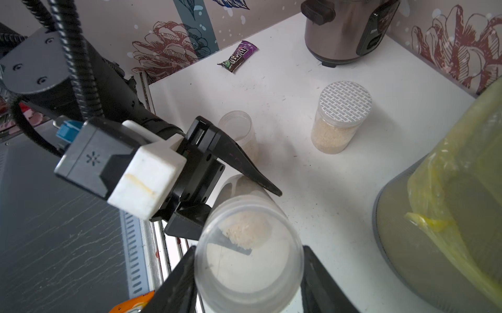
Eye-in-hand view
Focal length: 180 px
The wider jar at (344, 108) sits 29 cm from the gripper's fingertips.
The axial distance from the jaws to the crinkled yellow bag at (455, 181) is 7 cm.
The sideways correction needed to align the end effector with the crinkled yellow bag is 19 cm to the right.
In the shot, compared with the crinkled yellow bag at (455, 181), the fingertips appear lower.
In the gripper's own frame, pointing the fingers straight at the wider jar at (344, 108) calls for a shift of 16 cm to the right and 2 cm up.
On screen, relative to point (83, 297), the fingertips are higher.
